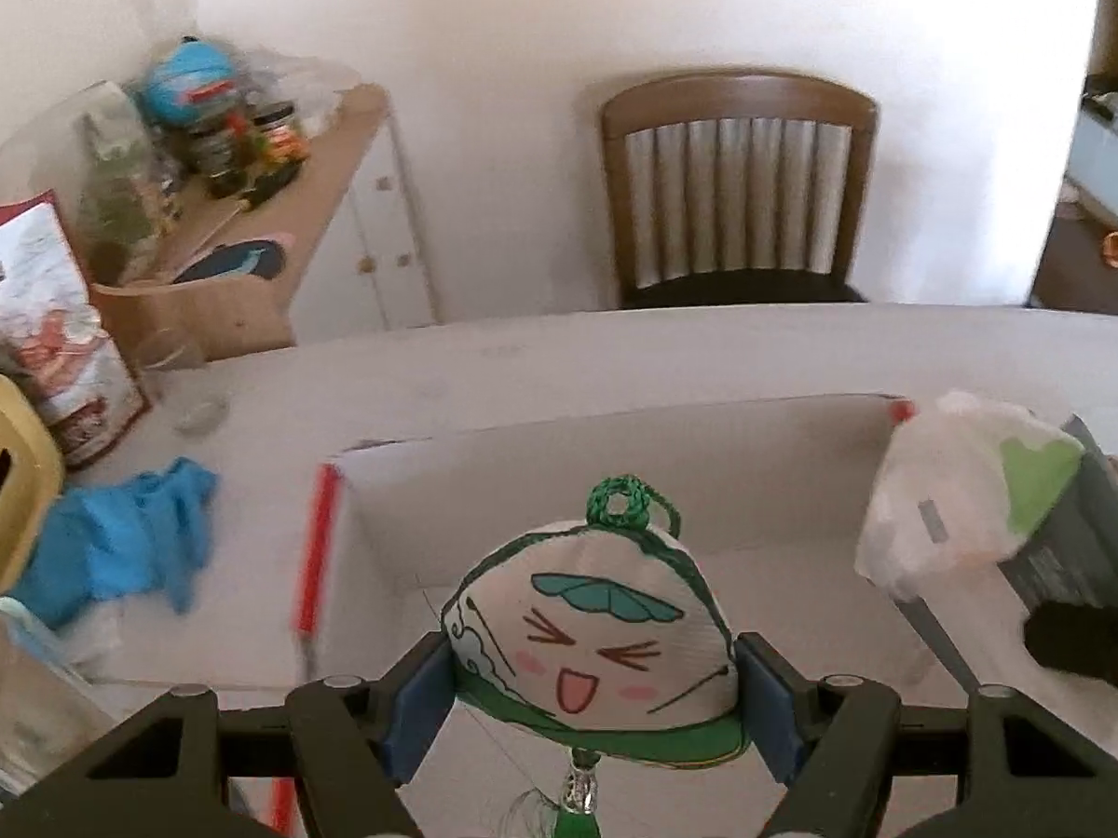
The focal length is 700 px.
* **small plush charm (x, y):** <590, 633>
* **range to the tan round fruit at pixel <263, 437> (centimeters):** not in this picture
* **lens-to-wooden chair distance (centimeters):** 106.3
